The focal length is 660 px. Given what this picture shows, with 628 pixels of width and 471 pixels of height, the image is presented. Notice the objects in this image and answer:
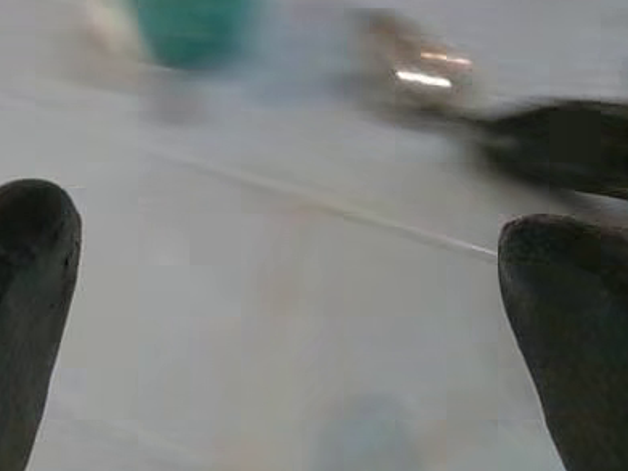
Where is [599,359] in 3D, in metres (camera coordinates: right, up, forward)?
(0.033, -0.014, 0.079)

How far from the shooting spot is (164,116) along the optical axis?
0.863ft

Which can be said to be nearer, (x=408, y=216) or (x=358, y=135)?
(x=408, y=216)

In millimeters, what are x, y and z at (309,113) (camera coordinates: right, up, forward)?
(-2, 53, 276)

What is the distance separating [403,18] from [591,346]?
31.6 cm

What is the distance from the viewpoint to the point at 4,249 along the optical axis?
0.07 meters

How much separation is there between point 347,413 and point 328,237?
0.07 meters

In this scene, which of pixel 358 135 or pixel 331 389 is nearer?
pixel 331 389

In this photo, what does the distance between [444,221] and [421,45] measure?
93mm

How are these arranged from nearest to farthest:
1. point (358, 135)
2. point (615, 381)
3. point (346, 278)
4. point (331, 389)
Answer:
point (615, 381) < point (331, 389) < point (346, 278) < point (358, 135)

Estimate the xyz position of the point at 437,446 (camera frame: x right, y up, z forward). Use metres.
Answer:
(0.029, -0.050, 0.163)

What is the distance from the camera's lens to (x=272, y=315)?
0.613ft

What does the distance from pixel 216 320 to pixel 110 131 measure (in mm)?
109

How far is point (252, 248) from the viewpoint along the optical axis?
0.682 feet

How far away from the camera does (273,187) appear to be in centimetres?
23.4

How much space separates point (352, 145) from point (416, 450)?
0.13 metres

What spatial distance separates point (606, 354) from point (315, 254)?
13.5 centimetres

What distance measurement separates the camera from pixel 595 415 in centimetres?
8.1

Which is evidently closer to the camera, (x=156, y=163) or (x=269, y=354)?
(x=269, y=354)

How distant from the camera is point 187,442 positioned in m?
0.15

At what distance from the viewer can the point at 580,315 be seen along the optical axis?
0.08 m

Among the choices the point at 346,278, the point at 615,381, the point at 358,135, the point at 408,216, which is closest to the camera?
the point at 615,381

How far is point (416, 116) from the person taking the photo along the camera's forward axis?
280 mm
